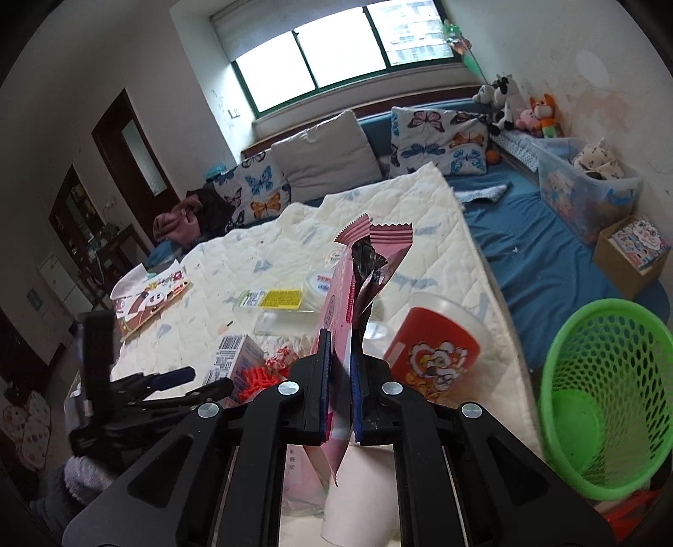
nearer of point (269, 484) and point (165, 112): Point (269, 484).
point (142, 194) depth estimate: 7.5 ft.
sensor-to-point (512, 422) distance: 0.5 ft.
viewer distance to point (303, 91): 6.6 ft.
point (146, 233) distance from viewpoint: 8.1 ft.
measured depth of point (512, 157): 3.5 ft.
